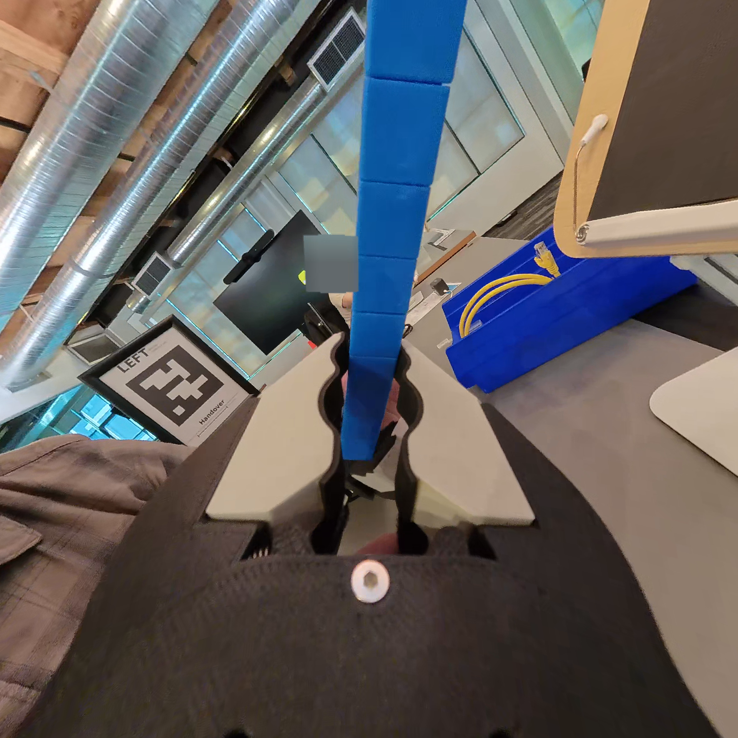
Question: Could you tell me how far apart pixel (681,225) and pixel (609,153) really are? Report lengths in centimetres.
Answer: As the crow flies, pixel (681,225) to pixel (609,153) is 10.8 centimetres.

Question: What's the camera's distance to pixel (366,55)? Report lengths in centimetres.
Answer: Pixel (366,55) sits 6.9 centimetres from the camera.

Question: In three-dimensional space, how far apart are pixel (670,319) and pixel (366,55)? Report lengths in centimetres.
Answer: A string stretched from pixel (670,319) to pixel (366,55) would measure 42.6 centimetres.

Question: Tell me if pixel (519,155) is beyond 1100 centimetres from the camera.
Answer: No

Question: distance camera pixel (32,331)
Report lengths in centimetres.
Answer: The z-distance from the camera to pixel (32,331) is 350.6 centimetres.

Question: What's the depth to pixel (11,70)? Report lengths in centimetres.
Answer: The distance from the camera to pixel (11,70) is 187.1 centimetres.

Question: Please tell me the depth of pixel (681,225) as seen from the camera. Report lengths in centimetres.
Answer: Pixel (681,225) is at a depth of 14.6 centimetres.

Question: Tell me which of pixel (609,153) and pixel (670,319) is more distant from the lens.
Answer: Comparing how far pixel (609,153) and pixel (670,319) are from the camera, the farther is pixel (670,319).

